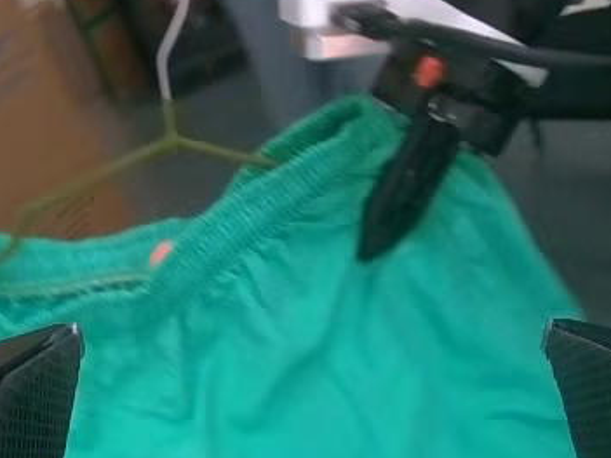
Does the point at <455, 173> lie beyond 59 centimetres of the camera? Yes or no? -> No
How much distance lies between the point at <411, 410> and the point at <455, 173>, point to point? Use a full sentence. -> The real-world distance between the point at <411, 410> and the point at <455, 173> is approximately 11.7 centimetres.
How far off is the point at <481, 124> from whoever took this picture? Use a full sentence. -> The point at <481, 124> sits 31.2 centimetres from the camera.
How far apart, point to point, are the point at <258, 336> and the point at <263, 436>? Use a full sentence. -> The distance separating the point at <258, 336> and the point at <263, 436> is roughly 5.0 centimetres.
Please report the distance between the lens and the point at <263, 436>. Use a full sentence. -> The scene depth at the point at <263, 436> is 33.3 centimetres.
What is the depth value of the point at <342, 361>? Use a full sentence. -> The image puts the point at <342, 361> at a depth of 34.7 centimetres.
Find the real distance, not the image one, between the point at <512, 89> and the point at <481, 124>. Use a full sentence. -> Measured point to point, the point at <512, 89> and the point at <481, 124> are 1.9 centimetres apart.
